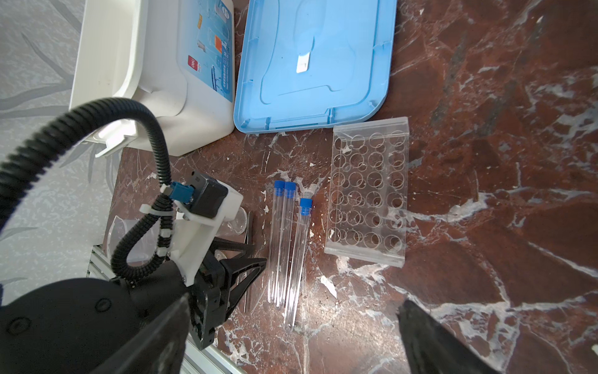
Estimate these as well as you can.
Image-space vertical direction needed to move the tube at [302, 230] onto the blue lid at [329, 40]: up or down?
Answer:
Up.
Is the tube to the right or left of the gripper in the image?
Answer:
Right.
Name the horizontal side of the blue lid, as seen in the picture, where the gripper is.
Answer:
Left.
